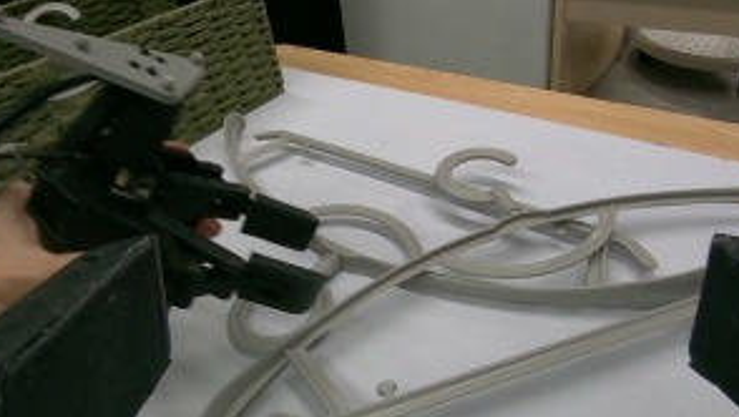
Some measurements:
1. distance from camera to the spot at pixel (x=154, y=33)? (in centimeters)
47.7 centimeters, roughly.
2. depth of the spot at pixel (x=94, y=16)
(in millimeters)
Close to 672 millimeters.
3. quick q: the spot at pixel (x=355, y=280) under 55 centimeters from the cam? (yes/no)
yes
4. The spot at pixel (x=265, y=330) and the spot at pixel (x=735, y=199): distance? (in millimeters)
I'd say 308 millimeters.
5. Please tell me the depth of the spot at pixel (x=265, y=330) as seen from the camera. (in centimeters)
The depth is 32.4 centimeters.
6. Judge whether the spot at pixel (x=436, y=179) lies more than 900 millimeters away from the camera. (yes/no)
no
